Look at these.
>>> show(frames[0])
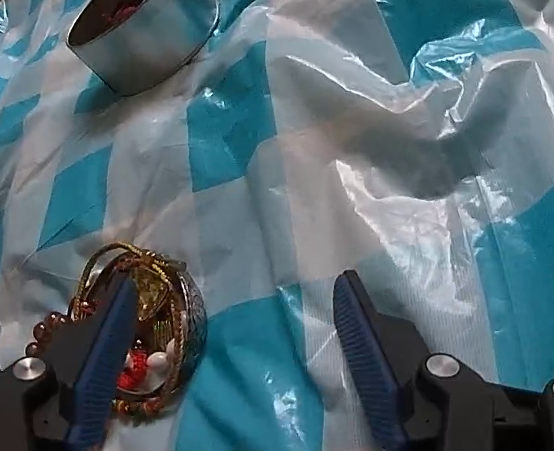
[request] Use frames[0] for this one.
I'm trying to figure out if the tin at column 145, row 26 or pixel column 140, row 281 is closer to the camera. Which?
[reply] Pixel column 140, row 281 is nearer.
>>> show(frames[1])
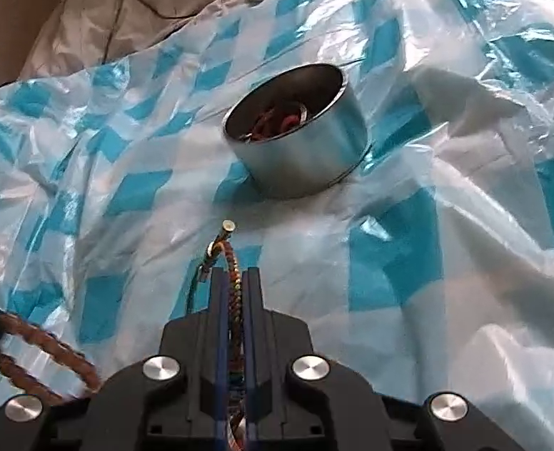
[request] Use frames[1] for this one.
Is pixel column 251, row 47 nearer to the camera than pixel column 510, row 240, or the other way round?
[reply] Pixel column 510, row 240 is closer to the camera.
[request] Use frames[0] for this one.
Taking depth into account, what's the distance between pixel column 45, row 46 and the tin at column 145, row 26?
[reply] Roughly 222 mm in a straight line.
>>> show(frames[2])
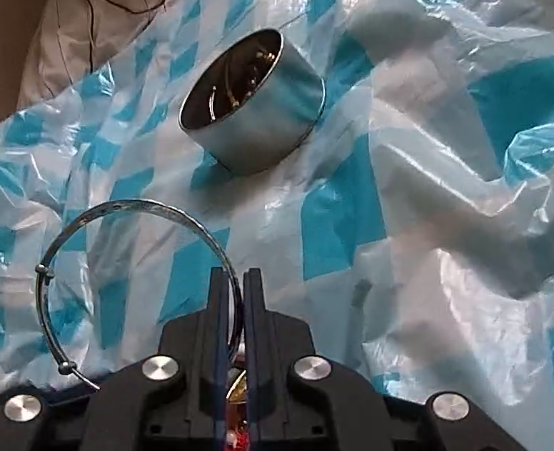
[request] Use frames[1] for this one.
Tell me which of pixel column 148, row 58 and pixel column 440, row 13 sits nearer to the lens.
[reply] I'd say pixel column 440, row 13.
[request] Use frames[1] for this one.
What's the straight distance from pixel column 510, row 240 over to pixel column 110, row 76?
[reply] Somewhere around 671 mm.
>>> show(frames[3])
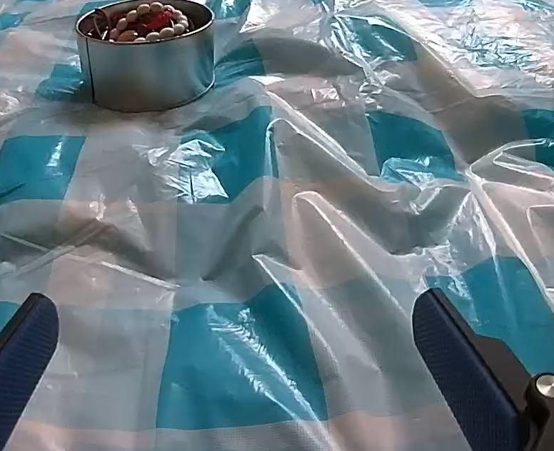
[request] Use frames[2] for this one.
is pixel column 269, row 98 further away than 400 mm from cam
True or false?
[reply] False.
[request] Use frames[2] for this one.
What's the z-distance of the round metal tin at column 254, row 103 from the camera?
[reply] Close to 264 mm.
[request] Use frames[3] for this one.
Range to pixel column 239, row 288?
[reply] Pixel column 239, row 288 sits about 177 mm away.
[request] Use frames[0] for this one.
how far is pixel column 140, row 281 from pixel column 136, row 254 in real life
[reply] approx 14 mm
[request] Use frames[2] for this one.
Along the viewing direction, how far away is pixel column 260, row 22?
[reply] Roughly 392 mm.
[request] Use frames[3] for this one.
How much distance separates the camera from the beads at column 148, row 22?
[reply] Roughly 285 mm.
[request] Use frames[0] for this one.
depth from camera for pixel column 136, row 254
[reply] Its depth is about 181 mm.
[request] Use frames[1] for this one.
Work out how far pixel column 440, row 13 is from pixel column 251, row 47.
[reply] Best guess: 269 mm.
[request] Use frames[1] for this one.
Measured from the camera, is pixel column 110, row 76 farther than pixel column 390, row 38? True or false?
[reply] True.
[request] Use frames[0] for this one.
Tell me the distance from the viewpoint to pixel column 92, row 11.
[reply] About 276 mm.
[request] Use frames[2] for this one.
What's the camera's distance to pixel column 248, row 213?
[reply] 267 mm, roughly.
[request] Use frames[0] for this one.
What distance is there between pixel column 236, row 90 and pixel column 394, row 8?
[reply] I'd say 81 mm.
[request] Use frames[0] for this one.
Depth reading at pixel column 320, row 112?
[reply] It's about 156 mm away.
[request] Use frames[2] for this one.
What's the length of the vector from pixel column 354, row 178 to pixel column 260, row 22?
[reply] Close to 261 mm.
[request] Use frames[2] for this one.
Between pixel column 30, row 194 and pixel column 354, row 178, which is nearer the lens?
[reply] Pixel column 354, row 178 is nearer.
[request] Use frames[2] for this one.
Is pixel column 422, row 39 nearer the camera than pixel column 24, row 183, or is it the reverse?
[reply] The nearer one is pixel column 422, row 39.
